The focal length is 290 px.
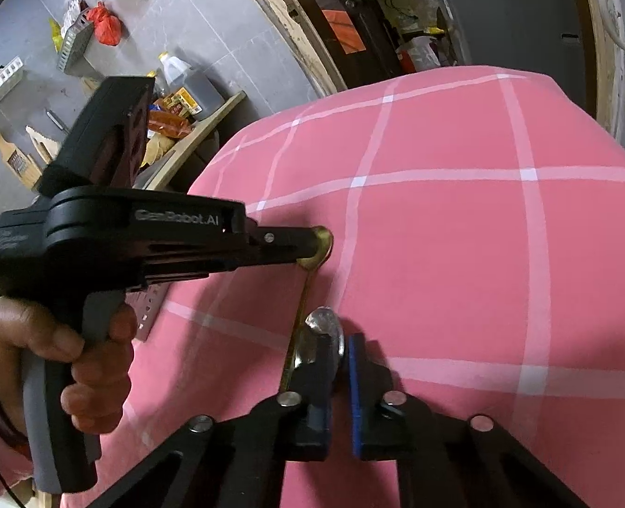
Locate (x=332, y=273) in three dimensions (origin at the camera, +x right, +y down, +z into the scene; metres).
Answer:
(0.011, 0.010, 0.156)

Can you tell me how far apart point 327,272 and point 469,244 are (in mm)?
77

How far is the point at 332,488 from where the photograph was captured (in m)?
0.084

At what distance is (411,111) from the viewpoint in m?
0.190

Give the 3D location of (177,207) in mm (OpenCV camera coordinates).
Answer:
(-41, -15, 80)

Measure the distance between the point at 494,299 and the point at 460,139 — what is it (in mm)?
105

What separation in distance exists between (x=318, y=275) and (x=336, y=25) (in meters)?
1.467

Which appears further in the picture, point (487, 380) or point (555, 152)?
point (555, 152)

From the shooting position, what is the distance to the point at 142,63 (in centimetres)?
66.2

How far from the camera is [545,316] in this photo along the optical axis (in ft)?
0.248

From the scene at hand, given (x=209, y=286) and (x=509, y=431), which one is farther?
(x=209, y=286)

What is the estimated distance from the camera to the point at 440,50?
1108mm

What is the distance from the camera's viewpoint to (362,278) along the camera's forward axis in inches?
5.55

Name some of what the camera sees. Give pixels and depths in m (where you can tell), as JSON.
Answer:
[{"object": "pink checked cloth", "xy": [543, 258], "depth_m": 0.089}, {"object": "gold handle", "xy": [303, 310]}, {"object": "silver spoon", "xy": [325, 323], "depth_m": 0.124}, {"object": "gold spoon", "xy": [321, 246], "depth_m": 0.163}]

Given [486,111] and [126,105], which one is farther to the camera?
[486,111]

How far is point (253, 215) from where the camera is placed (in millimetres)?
241

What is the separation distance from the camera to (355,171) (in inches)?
7.39

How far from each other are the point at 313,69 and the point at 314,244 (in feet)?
2.062
